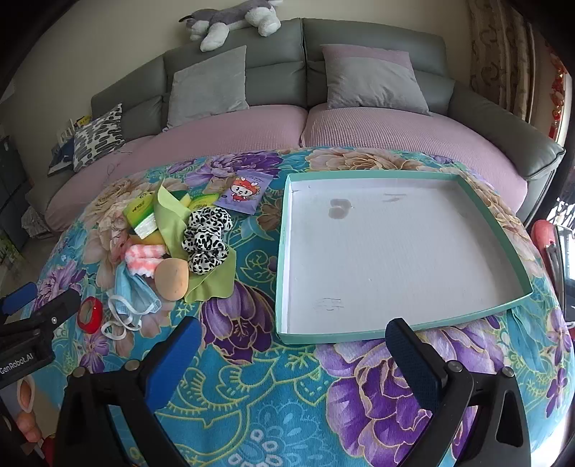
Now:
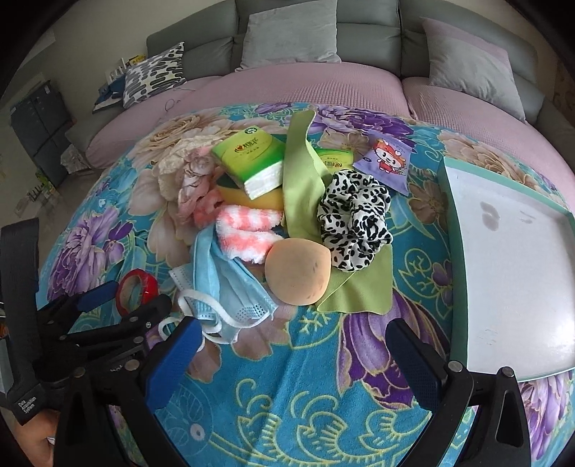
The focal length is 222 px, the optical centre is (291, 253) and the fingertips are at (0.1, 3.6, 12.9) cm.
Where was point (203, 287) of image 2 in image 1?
[119, 293]
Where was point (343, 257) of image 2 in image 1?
[192, 264]
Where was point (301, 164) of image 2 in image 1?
[162, 212]
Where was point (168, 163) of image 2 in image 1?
[104, 223]
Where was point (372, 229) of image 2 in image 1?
[208, 242]
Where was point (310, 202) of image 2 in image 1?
[178, 235]
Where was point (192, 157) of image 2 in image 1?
[114, 218]
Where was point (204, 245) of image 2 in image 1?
[120, 270]
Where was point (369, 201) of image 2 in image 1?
[210, 225]
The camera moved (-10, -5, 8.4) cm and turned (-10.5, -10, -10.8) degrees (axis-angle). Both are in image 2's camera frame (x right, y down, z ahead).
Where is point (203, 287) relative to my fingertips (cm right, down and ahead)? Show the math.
In image 1: (119, 293)
Lens distortion: large, but it mostly cancels out here
Corrected for the turn = (119, 293) rotated by (10.5, 10, 10.8) degrees = (174, 224)
Disparity in y = 224 − 287 = -63 px
Pixels from centre = 224 − 253 = -29 px
Depth = (focal length × move down − pixels from centre × move ahead) / disparity = (222 × (-5) − (-29) × 8.4) / (-63) = (-1110 − (-243.6)) / (-63) = -866.4 / (-63) = 13.8 cm
Right of the camera ≈ -5.8 cm
Down from the camera ≈ 2.2 cm
From the fingertips = (right, down, depth) − fingertips = (-5.8, 2.2, 13.8) − (0.1, 3.6, 12.9) = (-5.9, -1.4, 0.9) cm
Is that point where the fingertips would close? no
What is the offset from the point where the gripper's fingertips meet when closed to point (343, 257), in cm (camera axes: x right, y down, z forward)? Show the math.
In image 1: (192, 264)
Lens distortion: too large to triangulate
Estimated depth ≈ 15.3 cm
Right of the camera = (x − centre x) × depth / focal length = (343 − 291) × 15.3 / 222 = 3.6 cm
Down from the camera = (y − centre y) × depth / focal length = (257 − 253) × 15.3 / 222 = 0.3 cm
From the fingertips = (right, down, depth) − fingertips = (3.6, 0.3, 15.3) − (0.1, 3.6, 12.9) = (3.5, -3.3, 2.4) cm
Is that point where the fingertips would close? no
